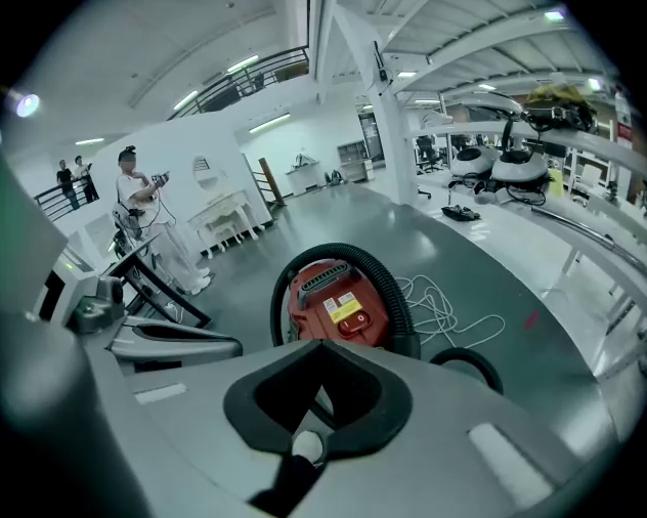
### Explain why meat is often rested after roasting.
Resting lets the juices settle back through the meat, so fewer run out when it is carved.

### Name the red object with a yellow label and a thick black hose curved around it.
It looks like a vacuum cleaner.

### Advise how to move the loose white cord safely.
Coil it loosely without yanking it.

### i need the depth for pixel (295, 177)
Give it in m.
4.00 meters.

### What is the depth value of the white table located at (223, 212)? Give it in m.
1.93 meters.

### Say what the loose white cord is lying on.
The grey-green floor.

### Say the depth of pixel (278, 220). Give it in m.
2.66 meters.

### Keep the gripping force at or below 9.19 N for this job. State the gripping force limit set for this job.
The gripping force limit is 9.19 N.

